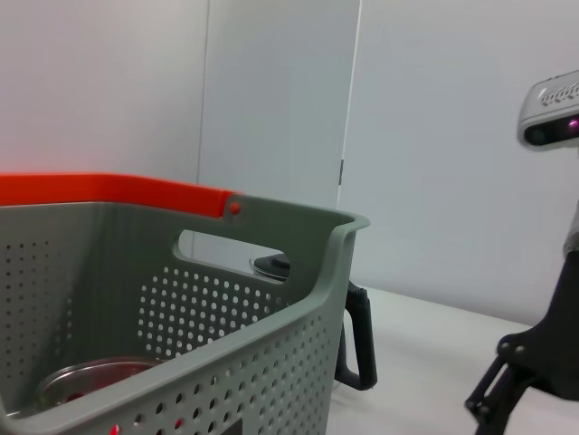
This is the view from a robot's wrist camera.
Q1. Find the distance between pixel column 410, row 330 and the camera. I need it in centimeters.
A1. 73.6

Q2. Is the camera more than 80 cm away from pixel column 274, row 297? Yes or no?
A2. no

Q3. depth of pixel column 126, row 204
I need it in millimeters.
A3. 472

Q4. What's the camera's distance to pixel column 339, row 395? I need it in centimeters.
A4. 53.5

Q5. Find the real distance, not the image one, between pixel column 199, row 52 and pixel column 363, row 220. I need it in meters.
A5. 0.308

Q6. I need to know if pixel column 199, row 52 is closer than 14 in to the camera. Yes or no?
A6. no

